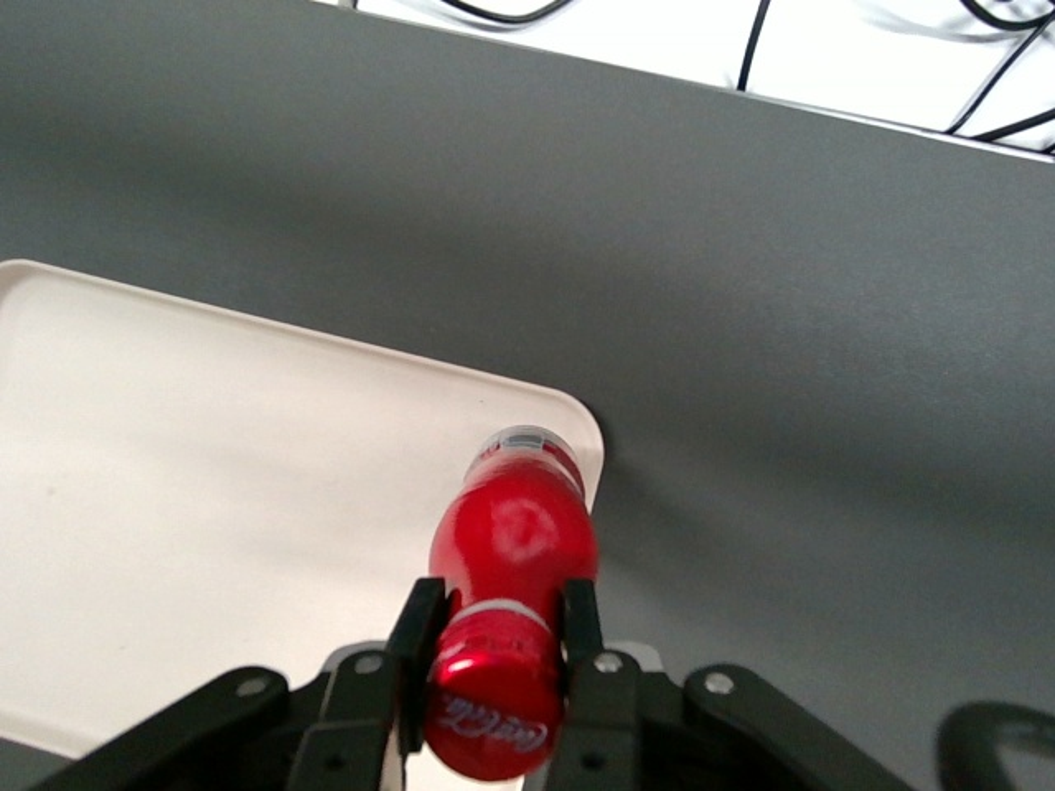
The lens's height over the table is 34.5 cm.
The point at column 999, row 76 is 0.0 cm above the table.
